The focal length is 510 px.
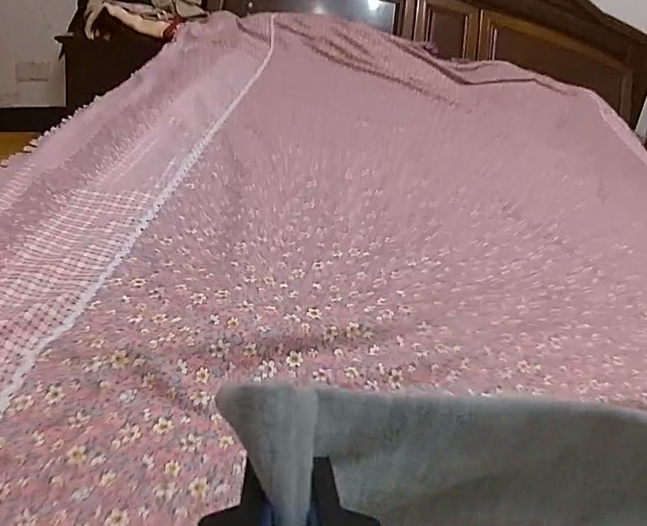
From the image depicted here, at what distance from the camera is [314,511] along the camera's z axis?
8.6cm

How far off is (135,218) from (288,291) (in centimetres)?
17.1

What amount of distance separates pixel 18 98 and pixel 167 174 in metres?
1.96

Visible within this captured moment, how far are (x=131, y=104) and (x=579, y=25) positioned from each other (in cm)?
180.3

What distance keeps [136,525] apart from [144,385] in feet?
0.28

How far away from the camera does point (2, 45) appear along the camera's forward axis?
179.3cm

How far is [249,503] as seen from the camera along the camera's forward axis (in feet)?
0.28

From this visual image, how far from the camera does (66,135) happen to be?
631mm

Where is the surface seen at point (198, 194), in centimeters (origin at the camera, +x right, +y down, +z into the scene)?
(-12.4, -7.0, 50.0)

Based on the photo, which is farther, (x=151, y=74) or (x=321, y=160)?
(x=151, y=74)

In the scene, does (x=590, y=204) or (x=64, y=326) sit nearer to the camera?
(x=64, y=326)

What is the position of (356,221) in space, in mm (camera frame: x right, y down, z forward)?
(33, -41, 505)

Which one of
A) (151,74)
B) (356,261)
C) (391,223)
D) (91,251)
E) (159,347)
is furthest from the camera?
(151,74)

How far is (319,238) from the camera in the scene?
0.46m

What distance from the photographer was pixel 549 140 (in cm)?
109.3

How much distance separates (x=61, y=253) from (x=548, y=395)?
14.85 inches

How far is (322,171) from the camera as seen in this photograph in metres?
0.62

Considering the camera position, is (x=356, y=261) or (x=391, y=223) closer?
(x=356, y=261)

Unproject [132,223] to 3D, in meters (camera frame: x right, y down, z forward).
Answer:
(-0.166, -0.038, 0.427)

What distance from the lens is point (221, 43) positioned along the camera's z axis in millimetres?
1304

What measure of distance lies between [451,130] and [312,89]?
297mm

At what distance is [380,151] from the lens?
732 mm

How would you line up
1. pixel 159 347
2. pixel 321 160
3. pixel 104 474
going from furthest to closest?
pixel 321 160, pixel 159 347, pixel 104 474
